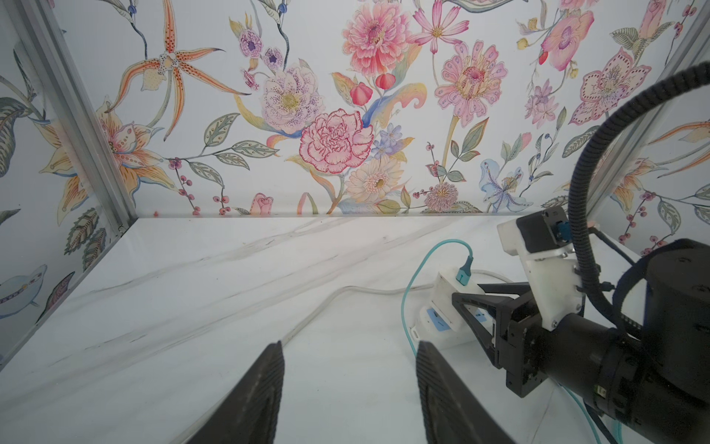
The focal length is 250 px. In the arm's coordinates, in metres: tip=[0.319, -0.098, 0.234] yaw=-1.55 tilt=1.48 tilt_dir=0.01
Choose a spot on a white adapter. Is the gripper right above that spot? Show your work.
White adapter: pixel (440, 327)
Going straight down, the gripper lands: below the picture
Error right in the picture ≈ 0.140 m
Error up in the picture ≈ 0.157 m
Picture right, in the arm's axes = (cos(yaw), sin(yaw)) = (cos(-1.55), sin(-1.55)) = (0.021, -1.000)
Picture up, in the arm's axes = (-sin(yaw), cos(yaw)) = (1.000, 0.021)
Move = error right × picture right + error up × picture up = 0.140 × (0.021, -1.000) + 0.157 × (1.000, 0.021) = (0.160, -0.137) m
New position = tip + move = (0.319, -0.098) + (0.160, -0.137) = (0.479, -0.235) m
Length of the move = √(0.160² + (-0.137)²) = 0.211 m
Lined up (within 0.02 m)? 0.211 ≥ 0.02, so no
